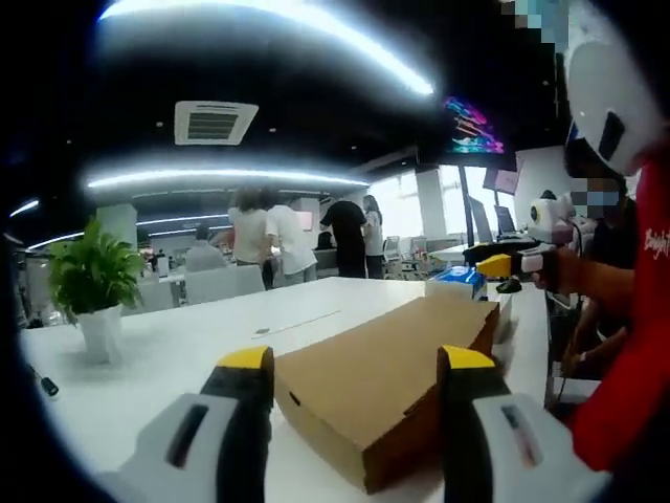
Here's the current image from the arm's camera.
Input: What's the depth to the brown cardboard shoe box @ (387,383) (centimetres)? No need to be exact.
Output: 15 centimetres from the camera.
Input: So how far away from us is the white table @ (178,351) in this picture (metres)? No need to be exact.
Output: 0.36 metres, roughly.
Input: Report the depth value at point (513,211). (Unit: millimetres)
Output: Looks like 3362 millimetres.
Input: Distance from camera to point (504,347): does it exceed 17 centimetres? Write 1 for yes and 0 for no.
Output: 1
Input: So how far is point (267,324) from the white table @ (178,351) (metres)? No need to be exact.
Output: Close to 0.27 metres.
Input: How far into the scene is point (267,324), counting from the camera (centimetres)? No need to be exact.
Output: Depth: 57 centimetres.
